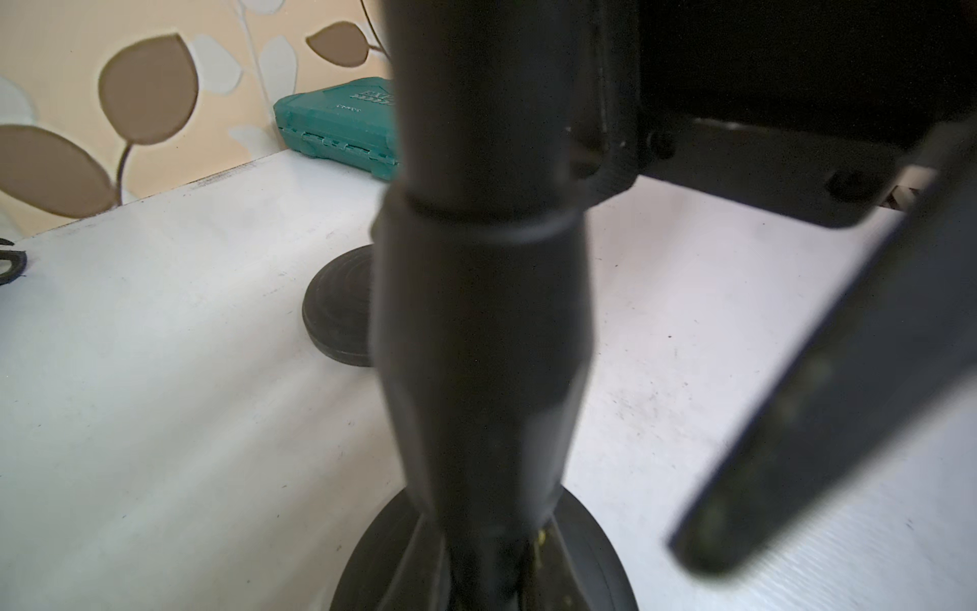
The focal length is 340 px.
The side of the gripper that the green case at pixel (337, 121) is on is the left.
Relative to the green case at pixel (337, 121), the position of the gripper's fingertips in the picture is lower.
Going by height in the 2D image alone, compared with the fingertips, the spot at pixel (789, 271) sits higher.
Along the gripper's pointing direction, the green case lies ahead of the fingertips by 37 cm.
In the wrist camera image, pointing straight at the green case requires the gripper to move up.
